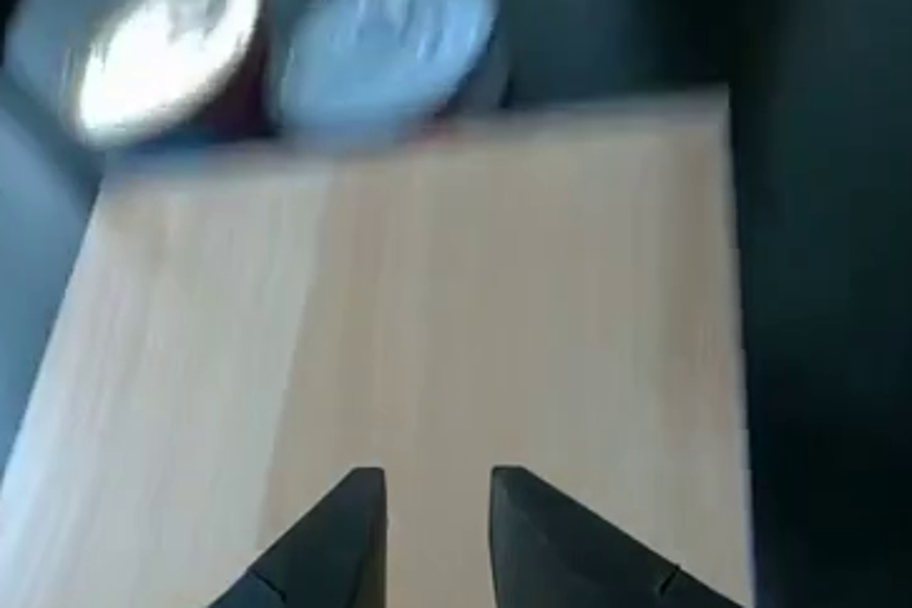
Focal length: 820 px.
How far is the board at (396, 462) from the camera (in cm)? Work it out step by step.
Real size ≈ 19.9 cm
Edges: (3, 486), (746, 442)
Apparent size = √((746 - 3)² + (486 - 442)²) = 744 px
Distance = focal length × real size / apparent size = 820 × 19.9 / 744 = 21.9 cm
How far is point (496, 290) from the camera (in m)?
0.217
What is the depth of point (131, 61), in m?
0.316
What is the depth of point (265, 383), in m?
0.225
